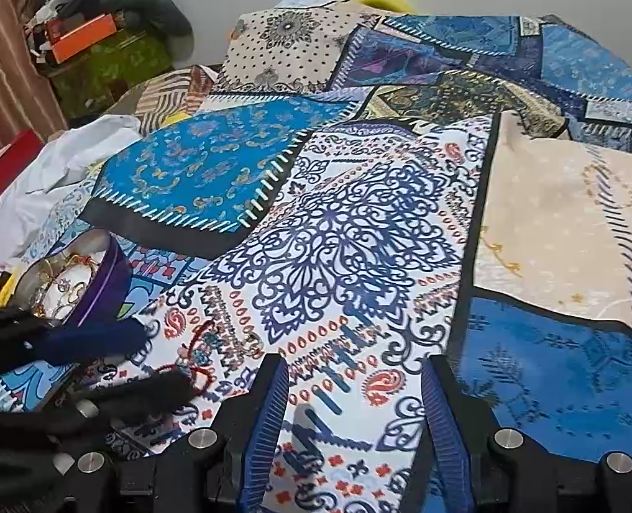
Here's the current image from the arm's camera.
Input: What's the spatial distance between pixel [597, 84] and the patchwork bedspread at [580, 234] in cm? A rough figure will do.
Output: 46 centimeters
Input: Say the depth of the patchwork bedspread at [580, 234]. Answer in cm. A rough figure will do.
Output: 20 centimeters
Input: Tell me the distance from the viewpoint to pixel [346, 165]. Answer in cm. A rough figure will do.
Output: 30 centimeters
Input: how far away is pixel [85, 42] from the camera in this shot
Answer in cm. A rough figure will do.
Output: 117 centimeters
Input: Tell me which of pixel [224, 413] and pixel [547, 465] sits nearer to the lens.
Output: pixel [547, 465]
Input: Tell me which of pixel [597, 84] and pixel [461, 466] sits nearer to the lens.
Output: pixel [461, 466]
